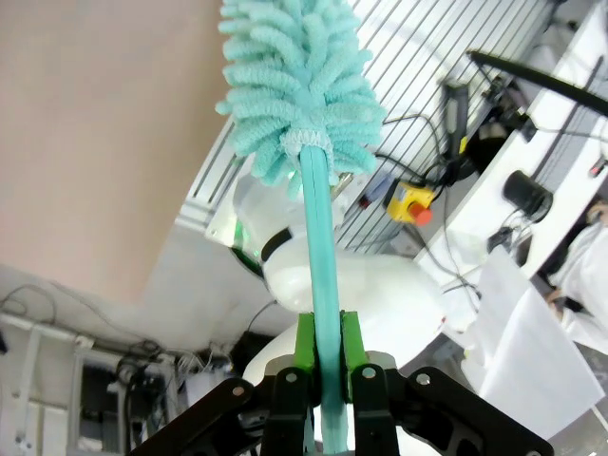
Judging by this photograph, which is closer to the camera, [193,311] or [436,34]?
[436,34]

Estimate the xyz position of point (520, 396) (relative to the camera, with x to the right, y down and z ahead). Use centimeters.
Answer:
(50.5, 38.8, 64.8)

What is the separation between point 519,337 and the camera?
597 mm

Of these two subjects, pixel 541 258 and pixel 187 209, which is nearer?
pixel 187 209

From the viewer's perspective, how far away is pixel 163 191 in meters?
0.41

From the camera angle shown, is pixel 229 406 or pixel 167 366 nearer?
pixel 229 406

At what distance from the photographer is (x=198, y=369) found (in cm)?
188.1

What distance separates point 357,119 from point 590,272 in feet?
4.66

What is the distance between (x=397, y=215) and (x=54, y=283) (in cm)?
157.7

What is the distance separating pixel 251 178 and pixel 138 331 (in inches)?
58.73

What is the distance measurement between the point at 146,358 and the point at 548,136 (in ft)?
6.58

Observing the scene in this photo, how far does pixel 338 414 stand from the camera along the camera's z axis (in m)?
0.12

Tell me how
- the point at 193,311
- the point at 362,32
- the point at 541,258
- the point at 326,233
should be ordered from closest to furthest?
the point at 326,233
the point at 362,32
the point at 541,258
the point at 193,311

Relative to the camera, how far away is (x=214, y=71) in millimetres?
347

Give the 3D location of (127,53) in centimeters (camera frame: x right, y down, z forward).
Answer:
(-19.3, -19.3, 29.9)

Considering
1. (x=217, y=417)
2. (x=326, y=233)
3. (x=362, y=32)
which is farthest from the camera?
(x=362, y=32)

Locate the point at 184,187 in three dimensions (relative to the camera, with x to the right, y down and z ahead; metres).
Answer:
(-0.157, -0.059, 0.420)

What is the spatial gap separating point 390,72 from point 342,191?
0.767ft

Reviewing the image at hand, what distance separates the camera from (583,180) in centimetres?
79.8

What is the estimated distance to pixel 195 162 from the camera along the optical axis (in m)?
0.41

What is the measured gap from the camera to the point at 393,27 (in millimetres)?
506

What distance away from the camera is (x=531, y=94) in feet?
1.90

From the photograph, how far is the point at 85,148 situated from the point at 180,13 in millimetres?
189
